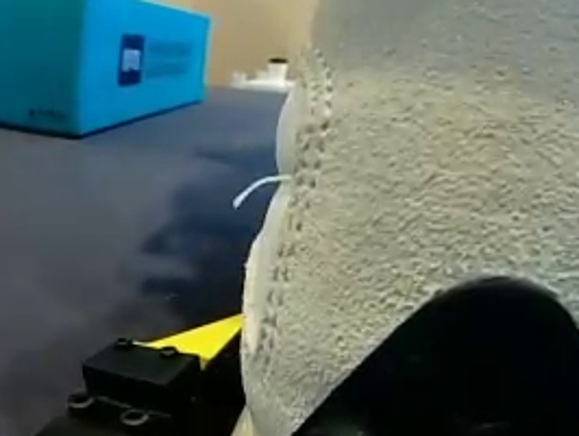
The point at [301, 129]: less than 4 in from camera? Format: JSON
Answer:
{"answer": true}
Camera-to-point at [338, 99] range? Measure in inches. Format: JSON
Answer:
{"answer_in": 2.5}
Please tell me the depth of the point at [486, 9] as seen from the camera. Measure in inches. Format: JSON
Answer:
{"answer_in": 2.1}
